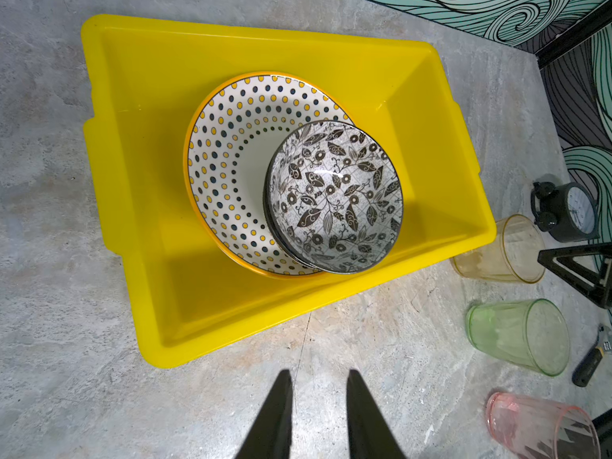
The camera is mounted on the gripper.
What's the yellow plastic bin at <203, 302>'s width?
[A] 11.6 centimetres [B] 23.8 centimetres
[B] 23.8 centimetres
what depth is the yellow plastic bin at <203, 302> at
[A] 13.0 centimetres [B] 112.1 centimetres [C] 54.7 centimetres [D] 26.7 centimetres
[D] 26.7 centimetres
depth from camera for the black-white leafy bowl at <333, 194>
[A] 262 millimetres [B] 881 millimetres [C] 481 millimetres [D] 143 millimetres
[A] 262 millimetres
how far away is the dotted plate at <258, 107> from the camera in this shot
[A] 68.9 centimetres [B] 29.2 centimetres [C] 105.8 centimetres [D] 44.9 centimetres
[B] 29.2 centimetres
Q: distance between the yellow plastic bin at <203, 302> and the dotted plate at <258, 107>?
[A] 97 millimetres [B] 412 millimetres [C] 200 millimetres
[C] 200 millimetres
